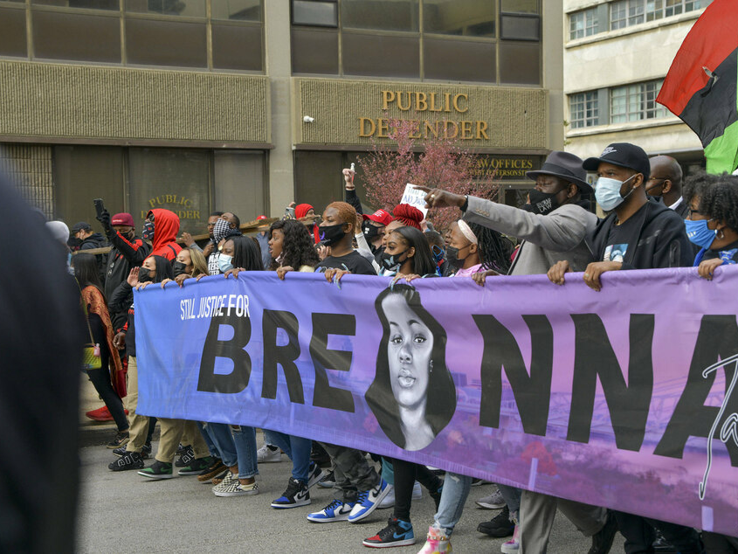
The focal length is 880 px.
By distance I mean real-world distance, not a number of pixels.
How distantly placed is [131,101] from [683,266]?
58.3ft

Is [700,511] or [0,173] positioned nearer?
[0,173]

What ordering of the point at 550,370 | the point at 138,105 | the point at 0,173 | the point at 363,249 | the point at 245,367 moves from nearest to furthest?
the point at 0,173 → the point at 550,370 → the point at 245,367 → the point at 363,249 → the point at 138,105

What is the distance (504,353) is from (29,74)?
675 inches

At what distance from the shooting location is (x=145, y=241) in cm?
1151

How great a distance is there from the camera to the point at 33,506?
88 centimetres

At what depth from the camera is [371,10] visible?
22547mm

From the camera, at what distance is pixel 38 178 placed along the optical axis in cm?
1893

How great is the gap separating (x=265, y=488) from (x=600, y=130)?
2856cm

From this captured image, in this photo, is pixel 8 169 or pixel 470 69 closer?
pixel 8 169

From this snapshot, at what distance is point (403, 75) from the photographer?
75.5 feet

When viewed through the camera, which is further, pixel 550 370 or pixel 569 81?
pixel 569 81

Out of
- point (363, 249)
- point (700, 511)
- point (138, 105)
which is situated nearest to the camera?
point (700, 511)

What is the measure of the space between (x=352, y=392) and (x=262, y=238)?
513cm

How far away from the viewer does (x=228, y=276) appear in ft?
22.9

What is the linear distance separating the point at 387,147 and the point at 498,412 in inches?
736

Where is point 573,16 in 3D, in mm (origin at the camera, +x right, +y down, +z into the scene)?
(8130, -10370, 34764)

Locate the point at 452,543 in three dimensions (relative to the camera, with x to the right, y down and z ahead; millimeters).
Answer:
(539, 1714, 5618)

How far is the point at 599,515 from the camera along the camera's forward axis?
15.0ft

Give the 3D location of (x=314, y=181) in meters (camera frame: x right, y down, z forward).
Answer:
(-1.38, -2.43, 22.26)

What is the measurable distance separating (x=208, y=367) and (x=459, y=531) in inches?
100

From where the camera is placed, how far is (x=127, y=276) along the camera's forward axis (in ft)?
32.6

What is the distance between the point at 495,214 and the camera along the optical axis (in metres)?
4.32
